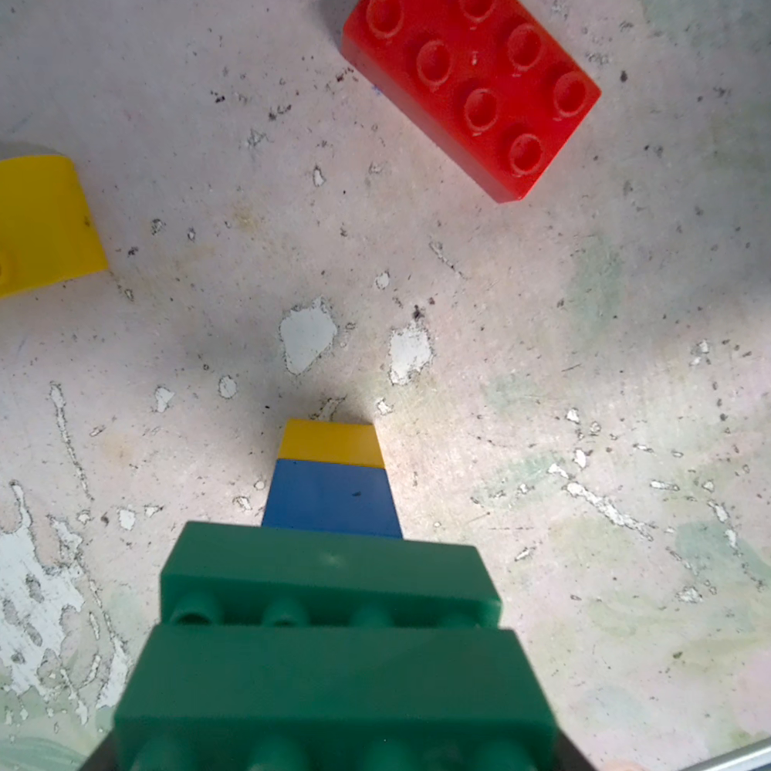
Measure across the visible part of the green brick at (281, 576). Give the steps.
Physical span ≈ 5.2 cm
Edge pixels: (162, 571), (492, 585)
Span in pixels = √((492 - 162)² + (585 - 571)²) = 330 px
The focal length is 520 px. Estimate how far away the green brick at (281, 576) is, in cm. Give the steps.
Distance from the camera = focal length × physical span / span in pixels = 520 × 5.2 / 330 = 8.2 cm
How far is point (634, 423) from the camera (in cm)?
18.6
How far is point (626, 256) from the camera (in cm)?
16.7
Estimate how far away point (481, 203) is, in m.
0.16
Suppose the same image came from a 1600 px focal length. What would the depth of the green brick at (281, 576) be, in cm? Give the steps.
Distance from the camera = focal length × physical span / span in pixels = 1600 × 5.2 / 330 = 25.2 cm
